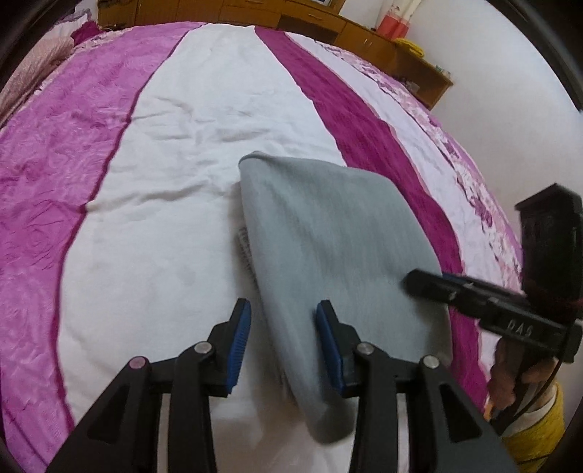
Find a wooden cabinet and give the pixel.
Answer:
[364,28]

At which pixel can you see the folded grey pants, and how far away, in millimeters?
(328, 239), 148 millimeters

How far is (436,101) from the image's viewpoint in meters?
1.349

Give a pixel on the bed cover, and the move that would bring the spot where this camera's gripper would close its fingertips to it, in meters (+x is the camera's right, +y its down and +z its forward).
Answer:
(145, 218), offset (-0.109, -0.059, 0.024)

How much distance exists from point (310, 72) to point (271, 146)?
15.26 inches

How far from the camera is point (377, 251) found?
152mm

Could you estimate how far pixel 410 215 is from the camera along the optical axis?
6.69 inches

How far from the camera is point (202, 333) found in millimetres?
130

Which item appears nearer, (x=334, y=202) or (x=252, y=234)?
(x=252, y=234)

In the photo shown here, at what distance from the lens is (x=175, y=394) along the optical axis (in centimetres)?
5.1

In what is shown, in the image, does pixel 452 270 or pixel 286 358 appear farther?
pixel 452 270

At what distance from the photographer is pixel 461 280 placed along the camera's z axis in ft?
0.496

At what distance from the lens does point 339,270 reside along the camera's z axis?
142 millimetres

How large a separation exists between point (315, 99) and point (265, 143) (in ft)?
0.641

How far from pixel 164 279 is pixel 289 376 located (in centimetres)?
10.3

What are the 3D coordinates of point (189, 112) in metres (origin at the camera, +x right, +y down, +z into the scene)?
(-0.119, -0.175, 0.231)

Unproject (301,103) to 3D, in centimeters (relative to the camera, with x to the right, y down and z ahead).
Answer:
(3.3, -23.8, 31.0)

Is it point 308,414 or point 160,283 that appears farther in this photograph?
point 160,283

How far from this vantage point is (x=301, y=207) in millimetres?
152

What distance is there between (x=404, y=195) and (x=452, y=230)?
9.9 cm
